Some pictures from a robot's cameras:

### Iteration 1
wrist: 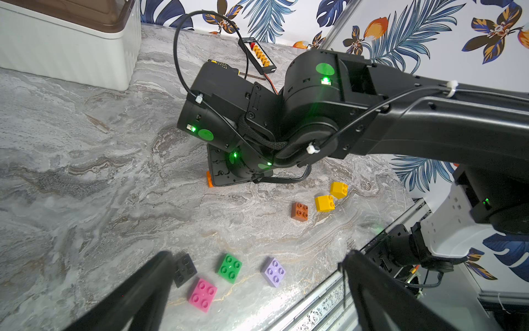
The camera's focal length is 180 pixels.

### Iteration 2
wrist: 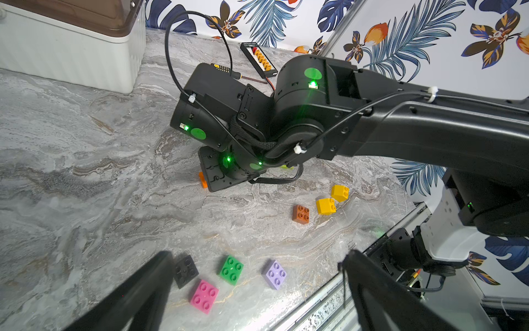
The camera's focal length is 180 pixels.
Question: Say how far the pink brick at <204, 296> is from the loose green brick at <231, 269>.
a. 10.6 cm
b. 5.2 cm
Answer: b

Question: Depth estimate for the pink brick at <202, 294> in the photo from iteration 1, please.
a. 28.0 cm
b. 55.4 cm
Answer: a

